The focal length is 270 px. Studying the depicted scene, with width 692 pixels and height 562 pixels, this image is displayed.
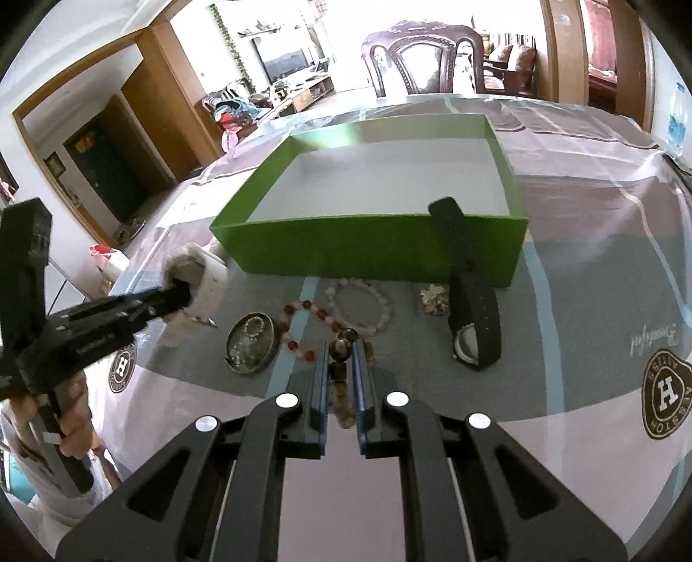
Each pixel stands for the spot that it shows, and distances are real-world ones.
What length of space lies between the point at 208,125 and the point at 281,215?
322.8 centimetres

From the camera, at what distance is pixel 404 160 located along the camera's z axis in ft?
1.05

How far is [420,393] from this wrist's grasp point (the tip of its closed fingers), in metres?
0.07

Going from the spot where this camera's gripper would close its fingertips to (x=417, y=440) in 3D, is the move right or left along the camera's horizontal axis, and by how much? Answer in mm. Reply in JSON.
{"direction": "right", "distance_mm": 18}

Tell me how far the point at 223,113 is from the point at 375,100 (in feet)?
8.72

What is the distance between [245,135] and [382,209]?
9.872ft

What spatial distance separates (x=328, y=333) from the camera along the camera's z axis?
0.703ft

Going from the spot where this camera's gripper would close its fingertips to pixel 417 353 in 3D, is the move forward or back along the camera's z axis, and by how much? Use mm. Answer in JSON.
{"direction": "forward", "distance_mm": 52}

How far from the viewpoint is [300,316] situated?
0.763 ft

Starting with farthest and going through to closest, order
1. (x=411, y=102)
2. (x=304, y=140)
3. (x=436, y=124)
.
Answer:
(x=411, y=102)
(x=304, y=140)
(x=436, y=124)

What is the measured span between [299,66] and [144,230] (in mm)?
3727

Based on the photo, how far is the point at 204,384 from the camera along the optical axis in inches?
8.50

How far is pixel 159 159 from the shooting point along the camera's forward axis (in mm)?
3001

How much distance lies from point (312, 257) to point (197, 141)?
3.51m

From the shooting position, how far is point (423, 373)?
17.1 cm

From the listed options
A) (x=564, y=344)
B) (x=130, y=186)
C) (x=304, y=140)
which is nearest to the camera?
(x=564, y=344)

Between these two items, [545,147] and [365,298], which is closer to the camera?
[365,298]

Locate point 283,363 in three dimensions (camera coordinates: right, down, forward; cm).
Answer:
(-4.8, 6.7, 20.8)

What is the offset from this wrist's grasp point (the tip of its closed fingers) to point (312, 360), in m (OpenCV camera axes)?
(-0.024, 0.025, 0.073)

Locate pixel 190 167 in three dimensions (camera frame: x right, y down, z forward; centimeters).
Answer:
(-214.3, -162.4, 308.8)

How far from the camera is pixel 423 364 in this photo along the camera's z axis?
0.17 metres

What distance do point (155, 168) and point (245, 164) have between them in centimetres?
397.1

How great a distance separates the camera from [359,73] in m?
3.48

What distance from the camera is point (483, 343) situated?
0.457ft

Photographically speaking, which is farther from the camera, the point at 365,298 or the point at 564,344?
the point at 365,298

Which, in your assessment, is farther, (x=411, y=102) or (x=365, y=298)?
(x=411, y=102)

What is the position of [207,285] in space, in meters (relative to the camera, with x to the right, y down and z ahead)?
(-0.088, 0.002, 0.159)
